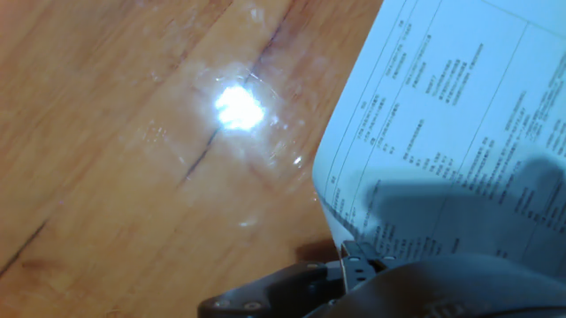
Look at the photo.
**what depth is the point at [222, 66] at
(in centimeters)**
29.4 cm

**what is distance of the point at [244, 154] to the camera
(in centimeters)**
29.6 cm

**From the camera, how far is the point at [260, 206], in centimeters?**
29.7 cm

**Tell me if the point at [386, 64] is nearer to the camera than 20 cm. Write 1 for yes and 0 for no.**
0

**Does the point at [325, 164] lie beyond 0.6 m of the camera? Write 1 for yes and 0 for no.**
0

